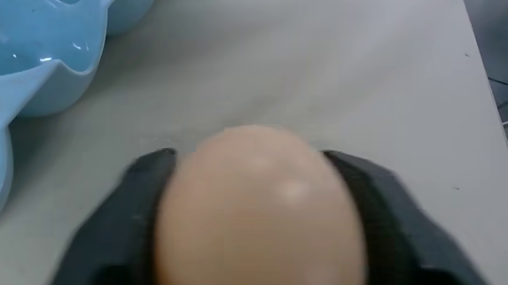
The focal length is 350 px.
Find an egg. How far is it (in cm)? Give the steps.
Location: (274, 195)
Edges: (155, 238), (363, 238)
Size in pixels = 363 − 155 = 208 px
Real size ≈ 4.2 cm
Depth = focal length × real size / size in pixels = 350 × 4.2 / 208 = 7.1 cm
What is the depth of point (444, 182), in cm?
8.8
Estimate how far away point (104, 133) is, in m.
0.107
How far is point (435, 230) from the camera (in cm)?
6.6
